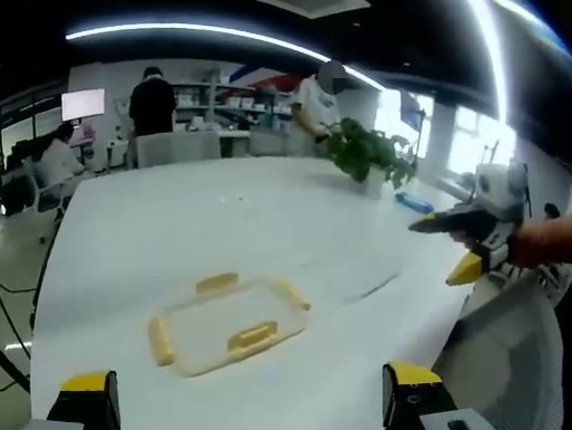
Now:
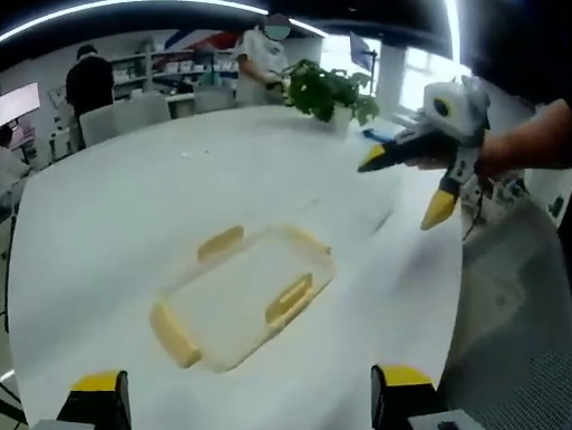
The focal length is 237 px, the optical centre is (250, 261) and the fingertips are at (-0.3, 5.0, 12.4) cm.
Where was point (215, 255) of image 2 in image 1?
[210, 291]
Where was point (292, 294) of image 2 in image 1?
[253, 334]
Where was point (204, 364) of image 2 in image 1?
[174, 368]
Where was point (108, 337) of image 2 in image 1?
[113, 333]
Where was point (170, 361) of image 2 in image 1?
[151, 360]
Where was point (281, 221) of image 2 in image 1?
[275, 275]
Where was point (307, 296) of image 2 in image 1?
[270, 339]
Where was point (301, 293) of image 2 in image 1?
[263, 335]
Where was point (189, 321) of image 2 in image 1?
[175, 336]
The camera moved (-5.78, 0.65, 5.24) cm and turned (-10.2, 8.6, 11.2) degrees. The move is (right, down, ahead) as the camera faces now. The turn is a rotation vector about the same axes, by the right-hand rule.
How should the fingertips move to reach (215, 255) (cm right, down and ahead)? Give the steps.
Same point in image 1: (210, 291)
Lens distortion: small
With the camera's turn undone = (210, 291) rotated by (10.2, -8.6, -11.2) degrees = (176, 260)
Shift in x = 176 - 215 = -39 px
Pixels from centre = 176 - 250 = -74 px
Depth = (focal length * move right - pixels from centre * move ahead) / shift = (237 * (-5.78) - (-74) * 5.24) / (-39) = (-1369.86 - (-387.76)) / (-39) = -982.1 / (-39) = 25.2 cm
Right of the camera = (x - centre x) * depth / focal length = (215 - 250) * 25.2 / 237 = -3.7 cm
Down from the camera = (y - centre y) * depth / focal length = (255 - 261) * 25.2 / 237 = -0.6 cm
From the fingertips = (right, down, depth) - fingertips = (-3.7, -0.6, 25.2) - (-0.3, 5.0, 12.4) = (-3.4, -5.6, 12.8) cm
Between the fingers? no
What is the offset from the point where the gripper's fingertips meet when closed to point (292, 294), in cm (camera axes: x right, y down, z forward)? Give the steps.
Same point in image 1: (253, 334)
Lens distortion: small
With the camera's turn undone = (253, 334) rotated by (10.2, -8.6, -11.2) degrees = (228, 292)
Shift in x = 228 - 292 = -64 px
Pixels from centre = 228 - 250 = -22 px
Depth = (focal length * move right - pixels from centre * move ahead) / shift = (237 * (-5.78) - (-22) * 5.24) / (-64) = (-1369.86 - (-115.28)) / (-64) = -1254.58 / (-64) = 19.6 cm
Right of the camera = (x - centre x) * depth / focal length = (292 - 250) * 19.6 / 237 = 3.5 cm
Down from the camera = (y - centre y) * depth / focal length = (294 - 261) * 19.6 / 237 = 2.7 cm
From the fingertips = (right, down, depth) - fingertips = (3.5, 2.7, 19.6) - (-0.3, 5.0, 12.4) = (3.8, -2.3, 7.2) cm
Between the fingers? no
